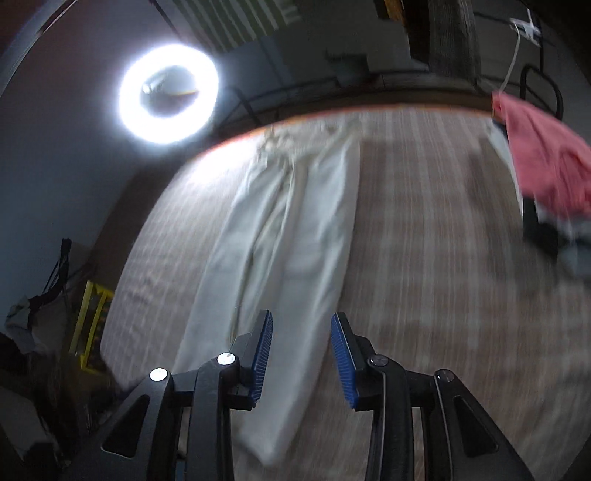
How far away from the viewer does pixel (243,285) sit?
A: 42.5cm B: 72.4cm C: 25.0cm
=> C: 25.0cm
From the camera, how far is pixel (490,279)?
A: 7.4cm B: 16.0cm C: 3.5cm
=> B: 16.0cm
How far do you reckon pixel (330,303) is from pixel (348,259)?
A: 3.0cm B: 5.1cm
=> B: 5.1cm
